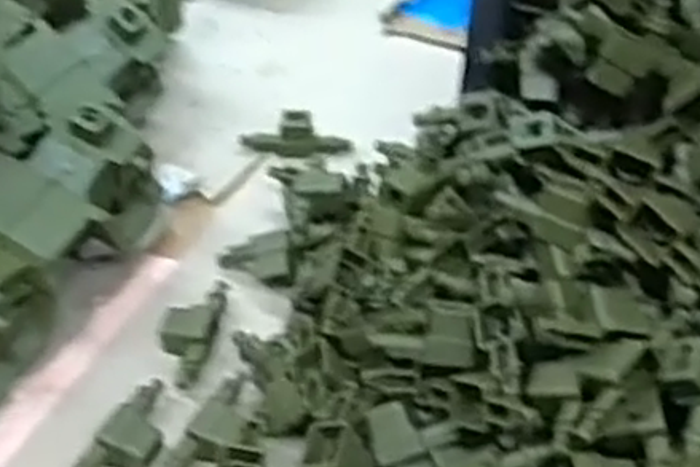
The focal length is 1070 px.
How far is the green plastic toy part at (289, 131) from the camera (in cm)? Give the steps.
Edges: (239, 140), (349, 140)
Physical size ≈ 6.8 cm
Size in the image = 349 − 239 = 110 px
Distance from the camera = focal length × physical size / size in the image = 1070 × 6.8 / 110 = 66.1 cm
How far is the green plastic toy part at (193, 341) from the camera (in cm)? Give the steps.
Edges: (220, 280), (178, 387)
Physical size ≈ 5.7 cm
Size in the image = √((220 − 178)² + (387 − 280)²) = 115 px
Distance from the camera = focal length × physical size / size in the image = 1070 × 5.7 / 115 = 53.0 cm
